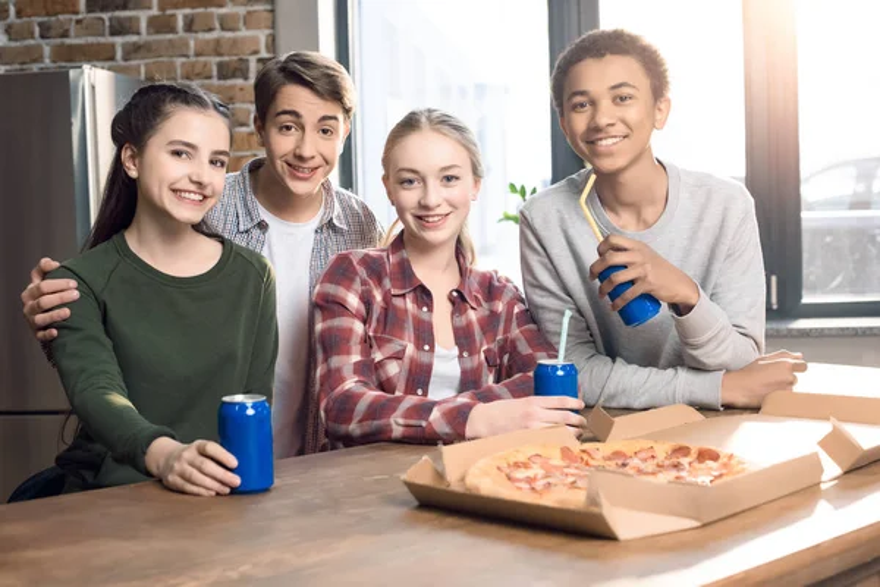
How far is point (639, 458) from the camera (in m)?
1.320
